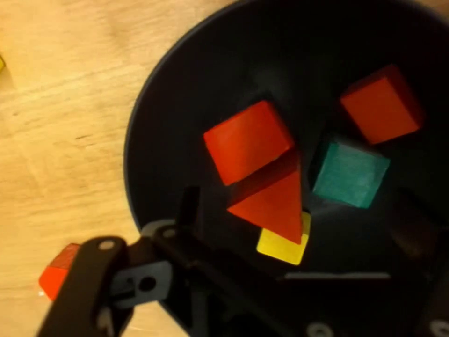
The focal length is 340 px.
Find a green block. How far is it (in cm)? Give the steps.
Location: (352, 169)
Endpoints: (320, 166), (379, 185)
Apparent size = sqrt((379 - 320)^2 + (185 - 166)^2) = 62 px
True size: about 3.4 cm
Depth = focal length * true size / apparent size = 340 * 3.4 / 62 = 18.6 cm
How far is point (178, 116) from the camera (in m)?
0.185
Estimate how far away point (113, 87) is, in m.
0.219
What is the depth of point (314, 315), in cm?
7.1
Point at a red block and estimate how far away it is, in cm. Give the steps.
Location: (248, 141)
Endpoints: (213, 161), (282, 121)
Apparent size = sqrt((282 - 213)^2 + (161 - 121)^2) = 80 px
True size: about 4.2 cm
Depth = focal length * true size / apparent size = 340 * 4.2 / 80 = 17.9 cm
